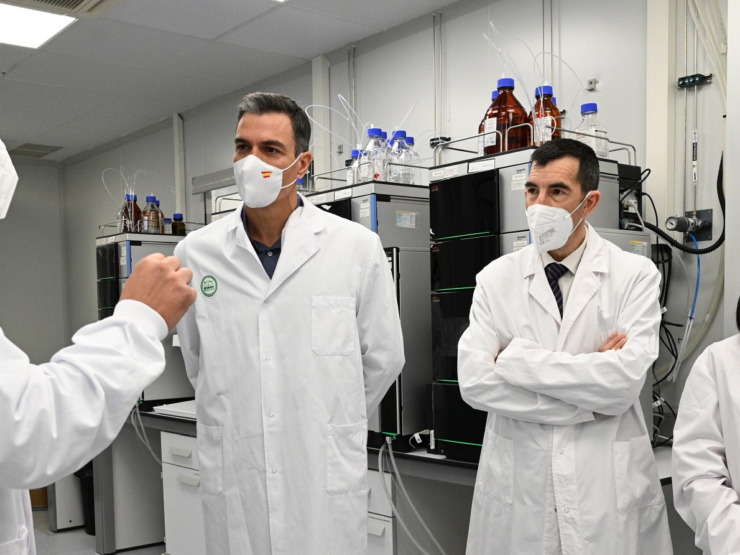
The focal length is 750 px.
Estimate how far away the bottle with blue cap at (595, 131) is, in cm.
247.9
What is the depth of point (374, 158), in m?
2.820
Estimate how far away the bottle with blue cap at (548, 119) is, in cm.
234.0
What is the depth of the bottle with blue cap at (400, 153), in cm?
285.4
